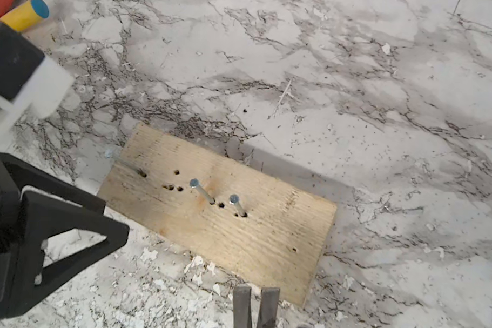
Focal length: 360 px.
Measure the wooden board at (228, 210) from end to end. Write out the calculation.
True size ~ 19.5 cm
Endpoints: (120, 156), (320, 256)
Size in the image = sqrt((320 - 120)**2 + (256 - 156)**2) = 224 px
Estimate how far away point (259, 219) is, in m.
0.29
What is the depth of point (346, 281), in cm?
30.1
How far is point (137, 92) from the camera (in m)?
0.41
